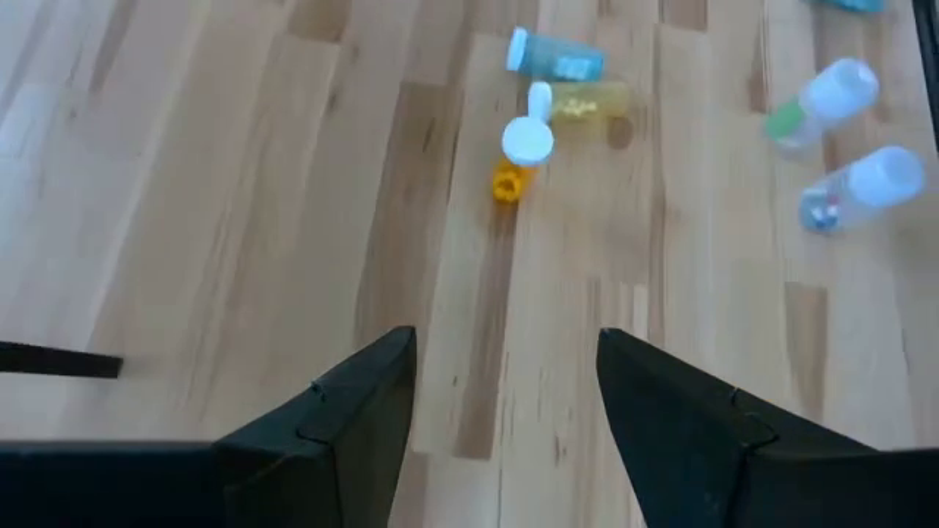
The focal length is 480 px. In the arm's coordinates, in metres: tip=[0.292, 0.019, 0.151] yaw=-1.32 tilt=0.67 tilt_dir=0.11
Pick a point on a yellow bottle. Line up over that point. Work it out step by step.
Yellow bottle: at (525, 137)
Spot straight below the gripper: (460, 391)
Error right in the image ≈ 0.029 m
Error up in the image ≈ 0.124 m
Image right, in the arm's axes = (cos(yaw), sin(yaw)) = (cos(-1.32), sin(-1.32)) = (0.248, -0.969)
Image up, in the arm's axes = (-sin(yaw), cos(yaw)) = (0.969, 0.248)
Move = error right × image right + error up × image up = 0.029 × (0.248, -0.969) + 0.124 × (0.969, 0.248) = (0.127, 0.003) m
Target = tip + move = (0.292, 0.019) + (0.127, 0.003) = (0.419, 0.022) m
Distance to move = √(0.127² + 0.003²) = 0.127 m
Lined up already (within 0.02 m)? 0.127 ≥ 0.02, so no
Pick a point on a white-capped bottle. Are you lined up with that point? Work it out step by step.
White-capped bottle: at (882, 181)
Spot straight below the gripper: (460, 391)
Error right in the image ≈ 0.237 m
Error up in the image ≈ 0.114 m
Image right, in the arm's axes = (cos(yaw), sin(yaw)) = (cos(-1.32), sin(-1.32)) = (0.248, -0.969)
Image up, in the arm's axes = (-sin(yaw), cos(yaw)) = (0.969, 0.248)
Move = error right × image right + error up × image up = 0.237 × (0.248, -0.969) + 0.114 × (0.969, 0.248) = (0.169, -0.201) m
Target = tip + move = (0.292, 0.019) + (0.169, -0.201) = (0.461, -0.182) m
Distance to move = √(0.169² + (-0.201)²) = 0.263 m
Lined up (within 0.02 m)? 0.263 ≥ 0.02, so no
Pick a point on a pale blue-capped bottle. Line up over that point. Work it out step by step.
Pale blue-capped bottle: at (552, 59)
Spot straight below the gripper: (460, 391)
Error right in the image ≈ 0.059 m
Error up in the image ≈ 0.214 m
Image right, in the arm's axes = (cos(yaw), sin(yaw)) = (cos(-1.32), sin(-1.32)) = (0.248, -0.969)
Image up, in the arm's axes = (-sin(yaw), cos(yaw)) = (0.969, 0.248)
Move = error right × image right + error up × image up = 0.059 × (0.248, -0.969) + 0.214 × (0.969, 0.248) = (0.222, -0.004) m
Target = tip + move = (0.292, 0.019) + (0.222, -0.004) = (0.514, 0.015) m
Distance to move = √(0.222² + (-0.004)²) = 0.222 m
Lined up already (within 0.02 m)? 0.222 ≥ 0.02, so no
